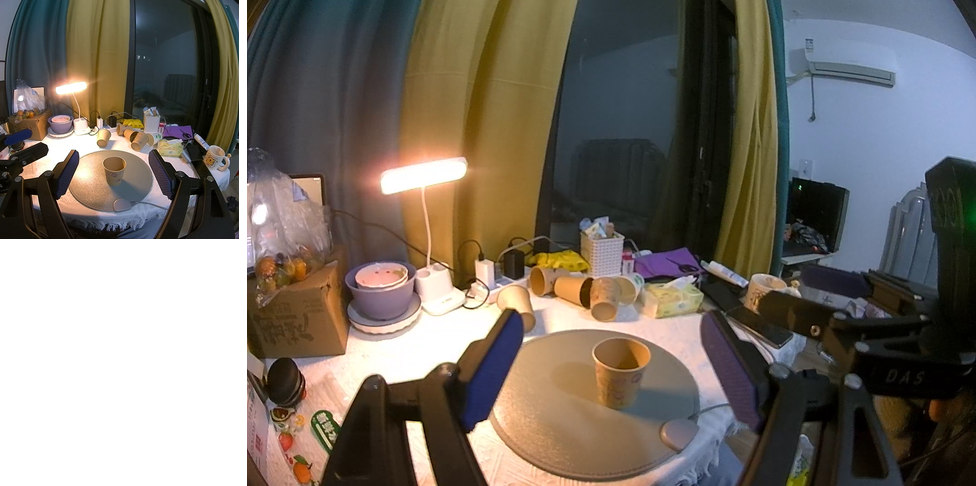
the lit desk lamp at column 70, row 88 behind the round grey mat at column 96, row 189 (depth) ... 0.185 m
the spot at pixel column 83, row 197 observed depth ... 0.277 m
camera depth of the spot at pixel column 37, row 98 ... 0.558 m
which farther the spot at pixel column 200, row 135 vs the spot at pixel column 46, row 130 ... the spot at pixel column 200, row 135
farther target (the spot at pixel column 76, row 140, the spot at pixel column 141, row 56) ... the spot at pixel column 141, row 56
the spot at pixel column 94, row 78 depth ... 0.653 m
